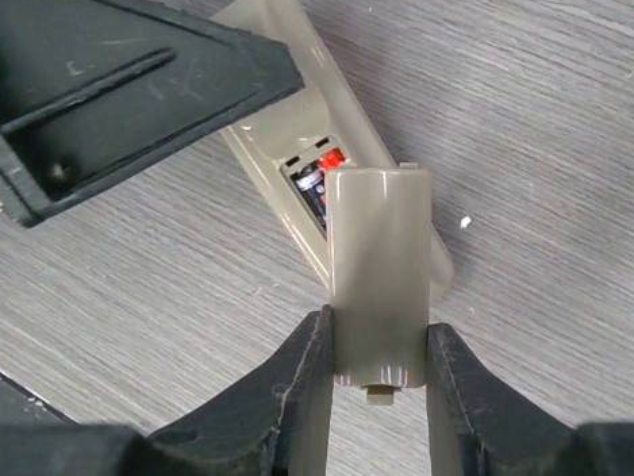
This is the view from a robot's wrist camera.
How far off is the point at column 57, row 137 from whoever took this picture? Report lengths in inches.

6.7 in

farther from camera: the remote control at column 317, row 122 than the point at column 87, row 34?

yes

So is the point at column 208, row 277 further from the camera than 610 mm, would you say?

no

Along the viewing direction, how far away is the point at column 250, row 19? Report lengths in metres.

0.226 m

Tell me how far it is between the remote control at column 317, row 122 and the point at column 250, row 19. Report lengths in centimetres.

4.4 cm

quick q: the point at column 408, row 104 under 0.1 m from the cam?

no

